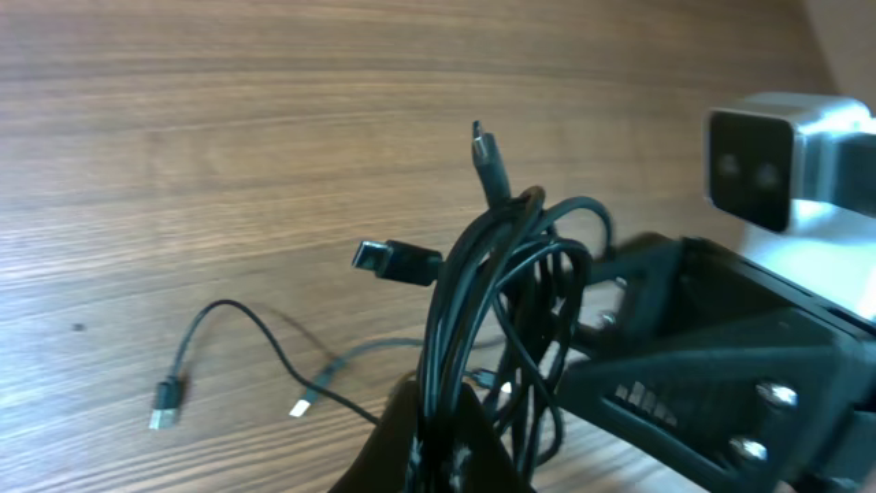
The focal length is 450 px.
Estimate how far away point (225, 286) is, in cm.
31.7
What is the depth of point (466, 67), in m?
0.441
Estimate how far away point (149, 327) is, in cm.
29.4
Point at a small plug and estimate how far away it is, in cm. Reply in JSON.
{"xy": [169, 390], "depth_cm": 28.9}
